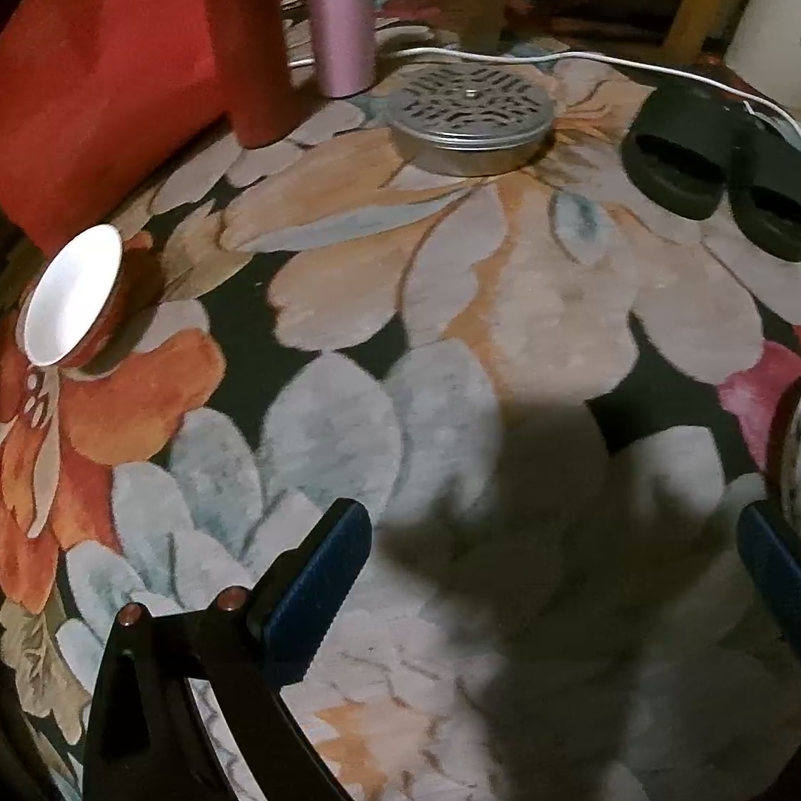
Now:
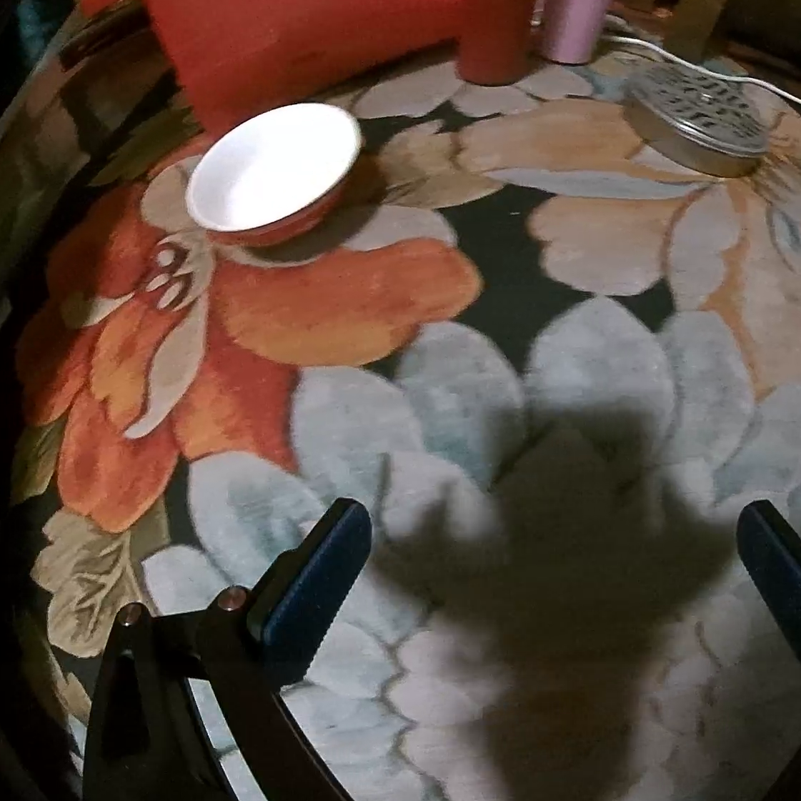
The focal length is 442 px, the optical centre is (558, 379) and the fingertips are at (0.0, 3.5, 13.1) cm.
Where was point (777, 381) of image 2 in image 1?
[541, 403]
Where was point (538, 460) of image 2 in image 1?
[273, 528]
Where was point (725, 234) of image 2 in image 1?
[483, 242]
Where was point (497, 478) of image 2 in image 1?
[244, 548]
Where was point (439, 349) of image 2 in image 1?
[196, 435]
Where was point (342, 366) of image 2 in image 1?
[137, 461]
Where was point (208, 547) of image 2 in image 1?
[86, 619]
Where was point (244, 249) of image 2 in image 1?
[73, 368]
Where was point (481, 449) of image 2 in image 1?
[231, 522]
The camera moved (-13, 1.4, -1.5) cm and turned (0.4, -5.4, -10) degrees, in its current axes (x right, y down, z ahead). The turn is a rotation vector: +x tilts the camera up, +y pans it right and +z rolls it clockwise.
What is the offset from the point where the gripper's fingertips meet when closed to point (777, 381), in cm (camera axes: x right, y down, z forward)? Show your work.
Match in image 1: (541, 403)
Lens distortion: too large to triangulate
Depth by eye: about 25.9 cm
Right of the camera: about 14.1 cm
Down from the camera: about 0.1 cm
Offset = (right, down, depth) - fingertips = (14.1, 0.1, 25.9) - (0.0, 3.5, 13.1) = (14.1, -3.4, 12.8) cm
Would closing now pinch that exact spot? no
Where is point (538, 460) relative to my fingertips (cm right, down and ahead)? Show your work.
Match in image 1: (273, 528)
Lens distortion: too large to triangulate
Depth by eye: about 21.1 cm
Right of the camera = (x - centre x) * depth / focal length = (538 - 558) * 21.1 / 442 = -1.0 cm
Down from the camera = (y - centre y) * depth / focal length = (460 - 379) * 21.1 / 442 = 3.9 cm
Offset = (right, down, depth) - fingertips = (-1.0, 3.9, 21.1) - (0.0, 3.5, 13.1) = (-1.0, 0.4, 8.0) cm
Would closing now pinch that exact spot? no
